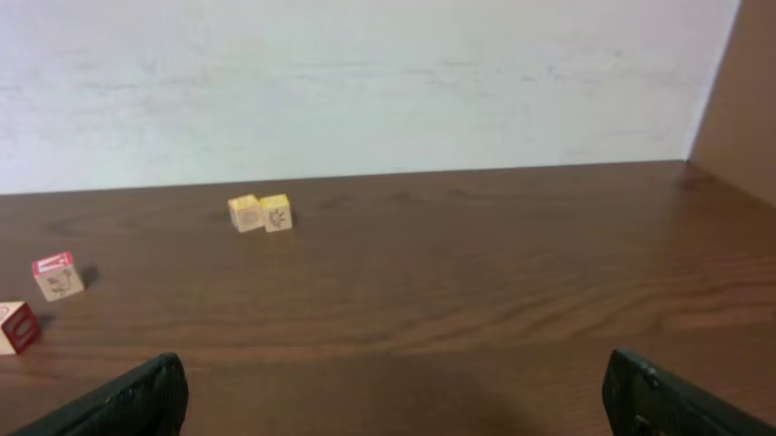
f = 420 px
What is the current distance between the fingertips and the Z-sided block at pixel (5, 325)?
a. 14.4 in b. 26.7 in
a
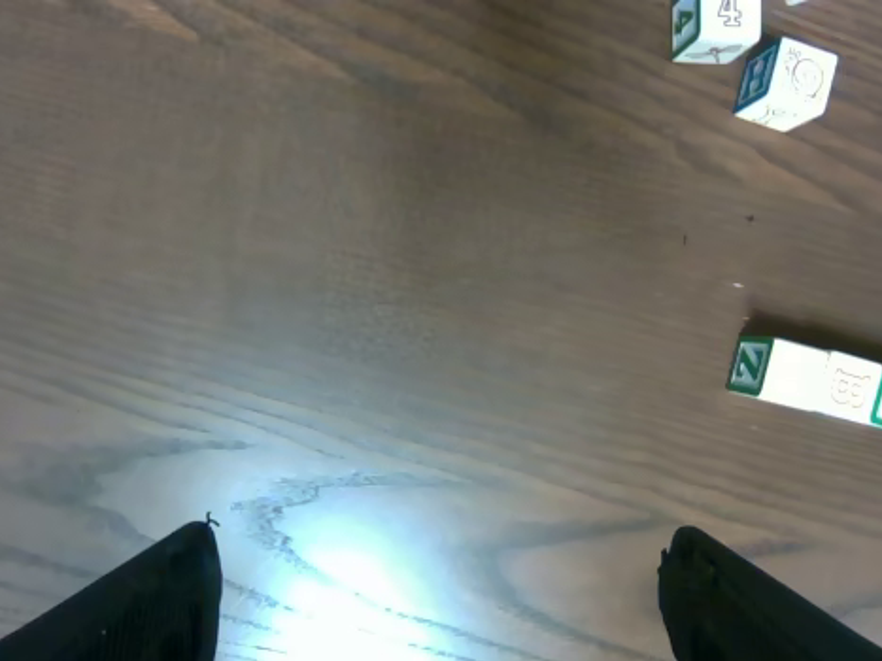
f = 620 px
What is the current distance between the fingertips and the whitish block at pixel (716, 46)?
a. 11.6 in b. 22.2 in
a
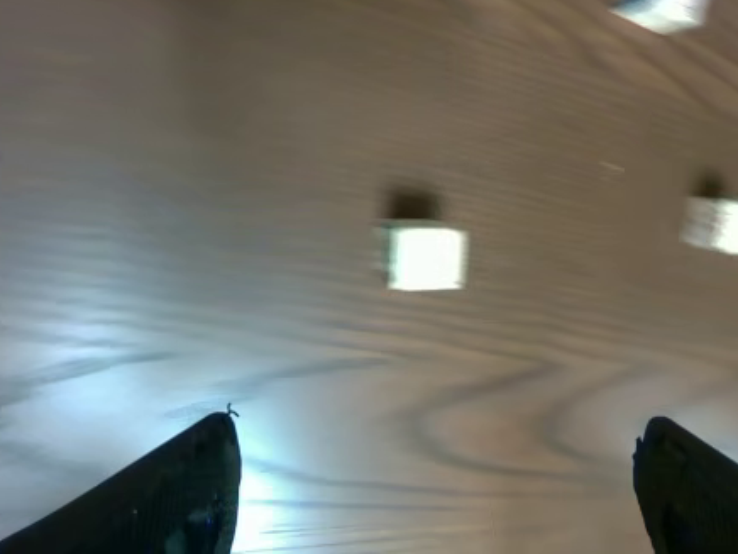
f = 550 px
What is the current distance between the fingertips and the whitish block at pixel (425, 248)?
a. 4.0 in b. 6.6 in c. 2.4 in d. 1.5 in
b
